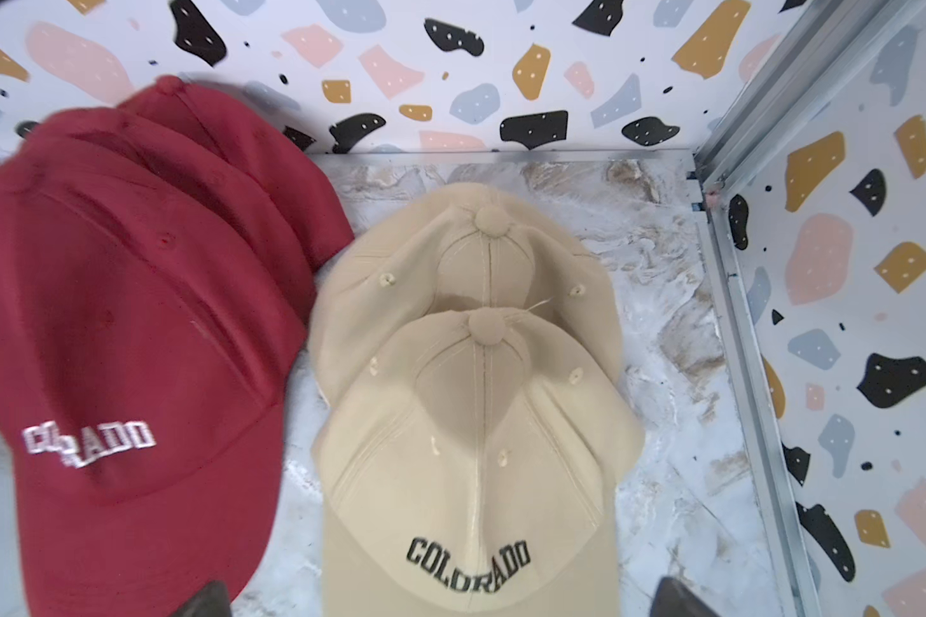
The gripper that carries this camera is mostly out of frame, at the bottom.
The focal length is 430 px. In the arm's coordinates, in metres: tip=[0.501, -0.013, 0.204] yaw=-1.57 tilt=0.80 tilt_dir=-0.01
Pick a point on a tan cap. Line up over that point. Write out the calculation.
Tan cap: at (479, 444)
Where the gripper would land: (442, 558)
Offset right in the image ≈ 0.016 m
Offset up in the image ≈ 0.046 m
Image right, in the arm's axes = (cos(yaw), sin(yaw)) = (cos(-1.57), sin(-1.57)) = (0.001, -1.000)
Image up, in the arm's axes = (-sin(yaw), cos(yaw)) = (1.000, 0.001)
Move = offset right · image right + offset up · image up = 0.016 · (0.001, -1.000) + 0.046 · (1.000, 0.001) = (0.046, -0.016) m
Goal = tip + move = (0.501, -0.013) + (0.046, -0.016) = (0.547, -0.029) m
Length of the move = √(0.046² + (-0.016)²) = 0.049 m
Lined up before moving (within 0.02 m)? 0.049 ≥ 0.02, so no
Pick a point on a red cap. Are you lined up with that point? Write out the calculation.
Red cap: at (127, 327)
Where the gripper would land: (442, 558)
Offset right in the image ≈ -0.160 m
Offset up in the image ≈ 0.100 m
Image right, in the arm's axes = (cos(yaw), sin(yaw)) = (cos(-1.57), sin(-1.57)) = (0.001, -1.000)
Image up, in the arm's axes = (-sin(yaw), cos(yaw)) = (1.000, 0.001)
Move = offset right · image right + offset up · image up = -0.160 · (0.001, -1.000) + 0.100 · (1.000, 0.001) = (0.100, 0.160) m
Goal = tip + move = (0.501, -0.013) + (0.100, 0.160) = (0.601, 0.147) m
Length of the move = √(0.100² + 0.160²) = 0.189 m
Lined up (within 0.02 m)? 0.189 ≥ 0.02, so no
